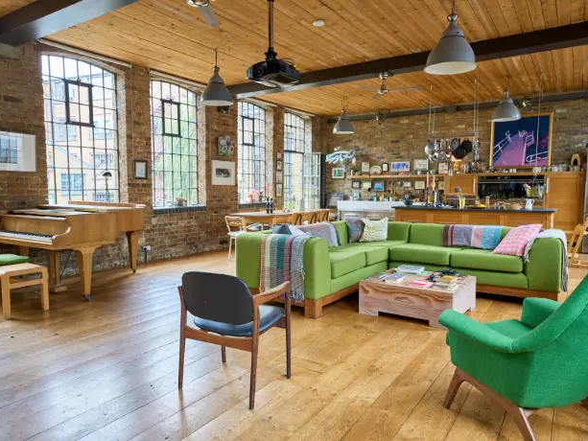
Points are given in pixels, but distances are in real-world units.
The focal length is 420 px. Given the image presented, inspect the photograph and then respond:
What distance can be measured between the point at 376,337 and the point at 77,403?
2388 millimetres

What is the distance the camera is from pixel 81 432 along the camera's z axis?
2.27 m

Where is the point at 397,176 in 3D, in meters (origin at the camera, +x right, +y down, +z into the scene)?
(2.72, -1.15, 11.20)

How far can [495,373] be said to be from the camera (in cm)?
217

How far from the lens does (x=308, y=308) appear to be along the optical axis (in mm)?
4366

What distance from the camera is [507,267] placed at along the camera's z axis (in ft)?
16.0

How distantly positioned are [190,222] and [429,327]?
5387 mm

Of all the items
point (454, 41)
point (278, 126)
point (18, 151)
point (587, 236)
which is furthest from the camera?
point (278, 126)

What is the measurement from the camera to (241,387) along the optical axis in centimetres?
280

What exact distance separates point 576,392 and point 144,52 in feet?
21.4

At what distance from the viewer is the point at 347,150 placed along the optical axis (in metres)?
12.1

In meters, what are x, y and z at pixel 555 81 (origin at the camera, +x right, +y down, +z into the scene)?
(4.98, -2.65, 8.13)

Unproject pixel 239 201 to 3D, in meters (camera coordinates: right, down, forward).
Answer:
(-1.27, -0.43, 9.80)

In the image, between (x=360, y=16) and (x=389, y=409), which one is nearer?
(x=389, y=409)

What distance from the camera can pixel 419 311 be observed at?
417cm

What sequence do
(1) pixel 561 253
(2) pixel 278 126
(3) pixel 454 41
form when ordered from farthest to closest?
(2) pixel 278 126, (1) pixel 561 253, (3) pixel 454 41

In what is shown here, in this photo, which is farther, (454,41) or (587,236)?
(587,236)

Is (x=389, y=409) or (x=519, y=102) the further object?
(x=519, y=102)

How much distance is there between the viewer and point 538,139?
9.43m

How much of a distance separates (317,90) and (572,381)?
773cm

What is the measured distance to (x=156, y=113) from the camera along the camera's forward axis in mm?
7781

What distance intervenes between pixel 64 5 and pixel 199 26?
160 centimetres

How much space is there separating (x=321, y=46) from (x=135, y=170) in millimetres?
3649
